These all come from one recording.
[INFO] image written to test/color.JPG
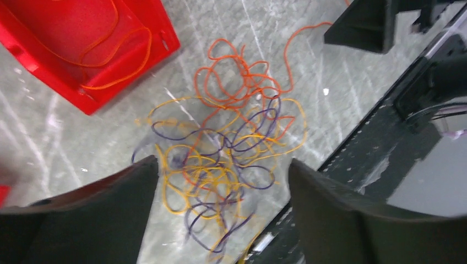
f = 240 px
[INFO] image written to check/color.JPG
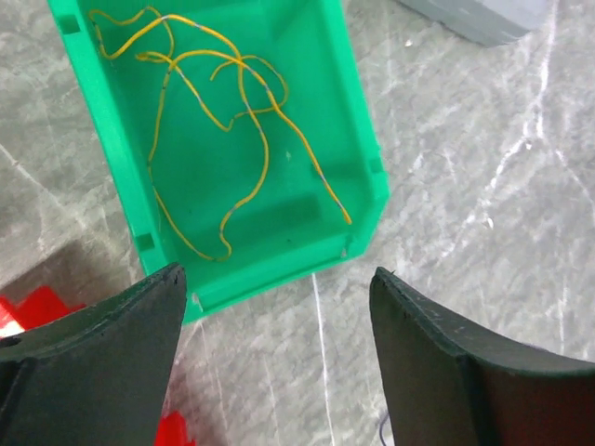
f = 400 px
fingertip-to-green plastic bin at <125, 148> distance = 8.3 centimeters
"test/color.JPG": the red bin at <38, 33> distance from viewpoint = 24.2 centimeters
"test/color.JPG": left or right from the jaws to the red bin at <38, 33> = Left
